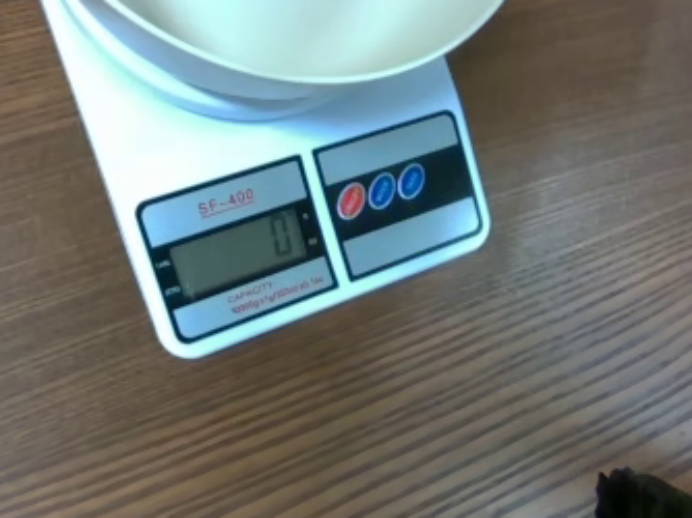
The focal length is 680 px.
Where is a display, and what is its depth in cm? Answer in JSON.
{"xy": [257, 245], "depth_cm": 26.0}
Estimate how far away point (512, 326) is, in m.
0.313
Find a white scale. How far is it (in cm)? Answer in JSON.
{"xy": [291, 210], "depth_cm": 26.4}
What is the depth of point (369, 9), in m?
0.254
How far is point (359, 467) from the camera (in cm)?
28.5
